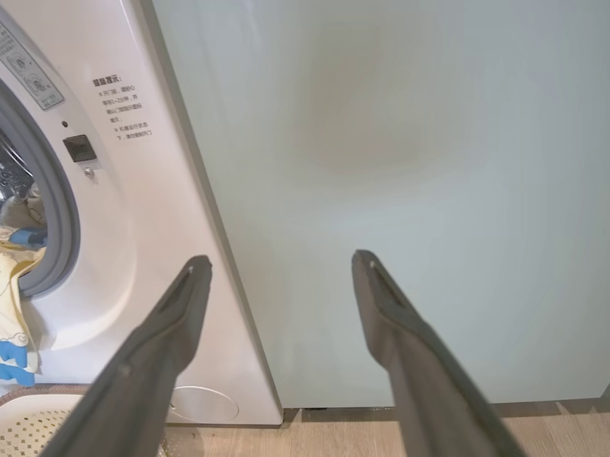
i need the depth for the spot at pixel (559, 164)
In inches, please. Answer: Approx. 10.5 inches.
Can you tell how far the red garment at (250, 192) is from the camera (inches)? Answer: Not found.
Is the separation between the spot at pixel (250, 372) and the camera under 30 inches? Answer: Yes.
